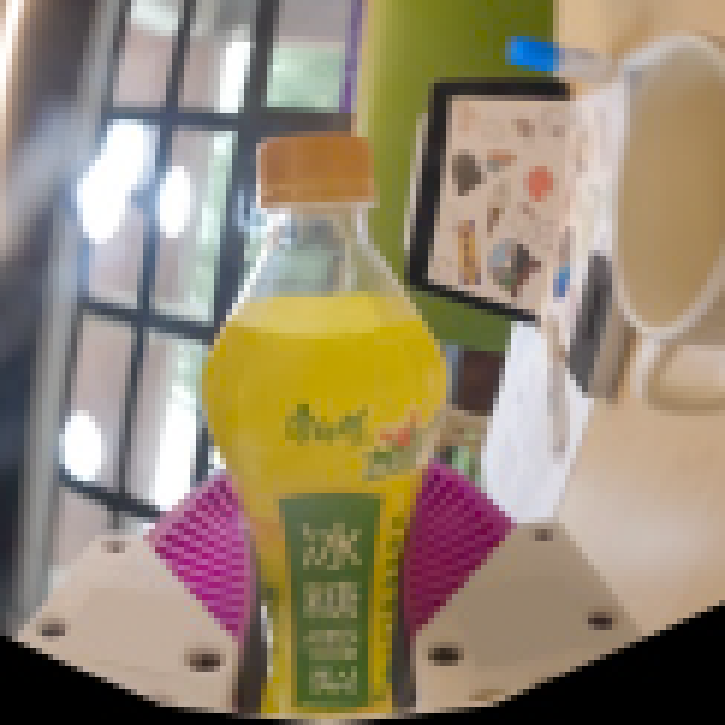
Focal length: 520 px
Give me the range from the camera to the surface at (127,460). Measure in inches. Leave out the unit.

133.3

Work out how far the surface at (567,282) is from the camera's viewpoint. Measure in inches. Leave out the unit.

17.4

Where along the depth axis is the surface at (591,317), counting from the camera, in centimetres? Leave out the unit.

33.6

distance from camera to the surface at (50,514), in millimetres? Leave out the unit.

3367

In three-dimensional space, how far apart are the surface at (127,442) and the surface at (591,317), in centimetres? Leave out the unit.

356.6

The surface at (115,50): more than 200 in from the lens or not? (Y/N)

N

